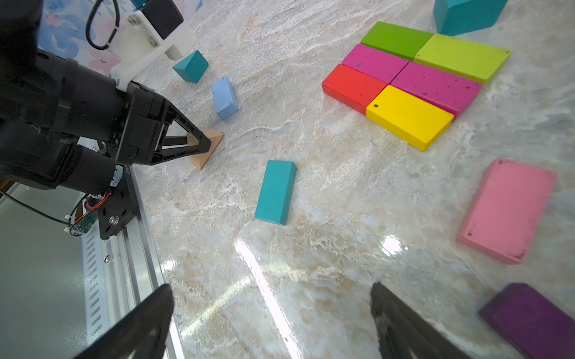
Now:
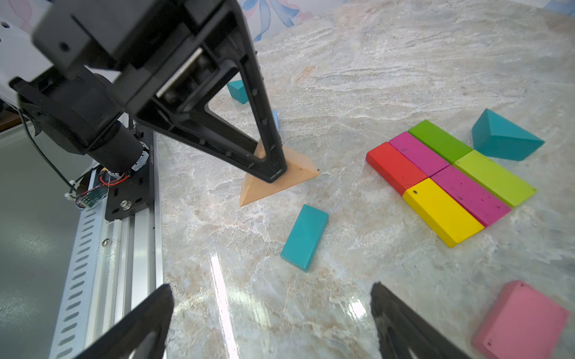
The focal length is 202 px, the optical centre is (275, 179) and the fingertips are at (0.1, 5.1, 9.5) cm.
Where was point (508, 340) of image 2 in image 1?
[490, 224]
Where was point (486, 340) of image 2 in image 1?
[466, 232]
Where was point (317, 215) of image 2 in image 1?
[282, 166]
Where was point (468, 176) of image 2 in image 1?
[431, 66]
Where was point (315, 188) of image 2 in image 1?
[279, 141]
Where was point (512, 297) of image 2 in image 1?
[491, 178]
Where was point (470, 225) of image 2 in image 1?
[438, 119]
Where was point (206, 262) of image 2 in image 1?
[194, 247]
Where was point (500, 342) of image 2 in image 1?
[482, 228]
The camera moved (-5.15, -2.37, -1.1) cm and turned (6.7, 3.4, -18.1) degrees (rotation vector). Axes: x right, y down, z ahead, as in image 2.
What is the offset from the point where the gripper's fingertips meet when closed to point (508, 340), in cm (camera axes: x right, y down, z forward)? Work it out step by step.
In image 1: (490, 224)
Lens distortion: small
Corrected for the turn = (490, 224) rotated by (-6.7, -3.4, 18.1) degrees = (449, 309)
Shift in x = 449 - 508 = -59 px
Pixels from centre = 449 - 275 = 174 px
Depth = (focal length * move right - pixels from centre * move ahead) / shift = (202 * (-5.15) - 174 * (-1.1)) / (-59) = (-1040.3 - (-191.4)) / (-59) = -848.9 / (-59) = 14.4 cm
Right of the camera ~ 16.7 cm
Down from the camera ~ 10.7 cm
Offset = (right, down, depth) - fingertips = (16.7, 10.7, 14.4) - (0.1, 5.1, 9.5) = (16.6, 5.6, 4.9) cm
Is that point where the fingertips would close? no
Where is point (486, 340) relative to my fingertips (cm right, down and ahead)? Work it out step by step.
In image 1: (466, 232)
Lens distortion: small
Corrected for the turn = (466, 232) rotated by (-6.7, -3.4, 18.1) degrees = (425, 311)
Shift in x = 425 - 486 = -61 px
Pixels from centre = 425 - 275 = 150 px
Depth = (focal length * move right - pixels from centre * move ahead) / shift = (202 * (-5.15) - 150 * (-1.1)) / (-61) = (-1040.3 - (-165)) / (-61) = -875.3 / (-61) = 14.3 cm
Right of the camera ~ 15.1 cm
Down from the camera ~ 10.7 cm
Offset = (right, down, depth) - fingertips = (15.1, 10.7, 14.3) - (0.1, 5.1, 9.5) = (15.0, 5.6, 4.8) cm
Is that point where the fingertips would close? no
